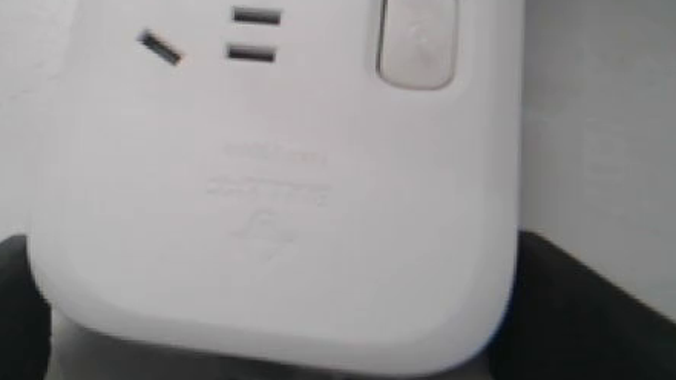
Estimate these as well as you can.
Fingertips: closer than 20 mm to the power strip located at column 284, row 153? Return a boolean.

false

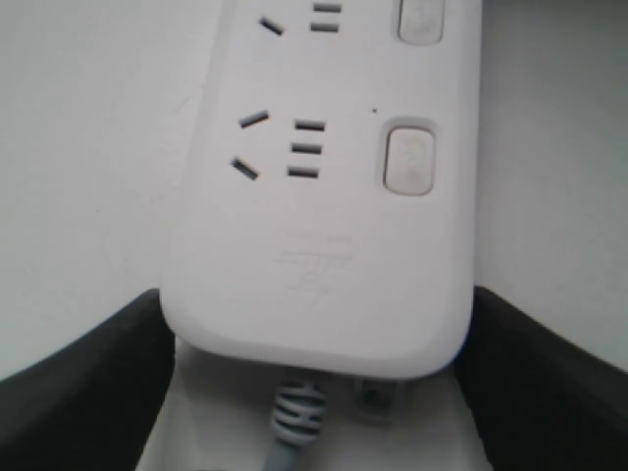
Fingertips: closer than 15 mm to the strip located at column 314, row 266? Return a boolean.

false

